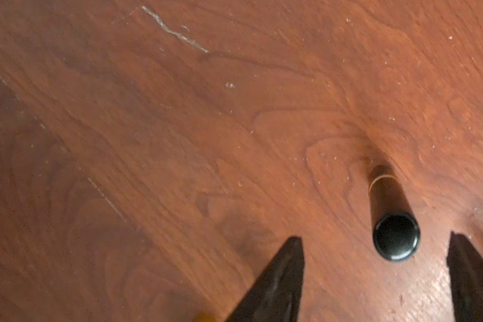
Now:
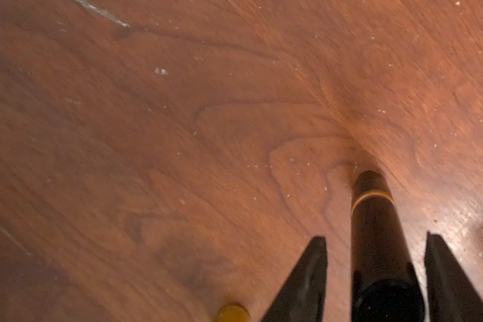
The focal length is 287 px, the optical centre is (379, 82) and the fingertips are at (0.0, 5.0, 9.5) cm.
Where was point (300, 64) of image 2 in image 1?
[331, 81]
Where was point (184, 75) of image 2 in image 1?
[246, 88]
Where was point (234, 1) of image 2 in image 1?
[285, 35]
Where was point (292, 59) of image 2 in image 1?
[325, 77]
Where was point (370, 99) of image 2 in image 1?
[383, 109]
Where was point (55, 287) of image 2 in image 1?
[142, 247]
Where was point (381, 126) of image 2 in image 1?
[391, 130]
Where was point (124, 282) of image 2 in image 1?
[192, 246]
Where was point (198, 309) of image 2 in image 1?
[246, 271]
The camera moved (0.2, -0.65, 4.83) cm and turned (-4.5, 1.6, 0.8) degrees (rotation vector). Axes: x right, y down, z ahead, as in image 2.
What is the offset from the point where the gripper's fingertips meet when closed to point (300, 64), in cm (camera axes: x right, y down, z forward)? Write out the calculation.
Same point in image 1: (331, 81)
Lens distortion: small
Corrected for the turn = (331, 81) rotated by (4.5, -1.6, -0.8) degrees = (322, 59)
Disparity in x = 322 - 300 = 22 px
Pixels from centre = 322 - 379 = -57 px
Depth = (focal length × move right - pixels from centre × move ahead) / disparity = (287 × 0.2 - (-57) × 4.83) / 22 = (57.4 - (-275.31)) / 22 = 332.71 / 22 = 15.1 cm
Right of the camera = (x - centre x) × depth / focal length = (300 - 379) × 15.1 / 287 = -4.2 cm
Down from the camera = (y - centre y) × depth / focal length = (64 - 82) × 15.1 / 287 = -0.9 cm
From the fingertips = (right, down, depth) - fingertips = (-4.2, -0.9, 15.1) - (0.0, 5.0, 9.5) = (-4.2, -5.9, 5.6) cm
Between the fingers? no
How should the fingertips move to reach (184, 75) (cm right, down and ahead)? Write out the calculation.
Same point in image 1: (246, 88)
Lens distortion: small
Corrected for the turn = (246, 88) rotated by (4.5, -1.6, -0.8) degrees = (236, 67)
Disparity in x = 236 - 184 = 52 px
Pixels from centre = 236 - 379 = -143 px
Depth = (focal length × move right - pixels from centre × move ahead) / disparity = (287 × 0.2 - (-143) × 4.83) / 52 = (57.4 - (-690.69)) / 52 = 748.09 / 52 = 14.4 cm
Right of the camera = (x - centre x) × depth / focal length = (184 - 379) × 14.4 / 287 = -9.8 cm
Down from the camera = (y - centre y) × depth / focal length = (75 - 82) × 14.4 / 287 = -0.4 cm
From the fingertips = (right, down, depth) - fingertips = (-9.8, -0.4, 14.4) - (0.0, 5.0, 9.5) = (-9.8, -5.4, 4.9) cm
Between the fingers? no
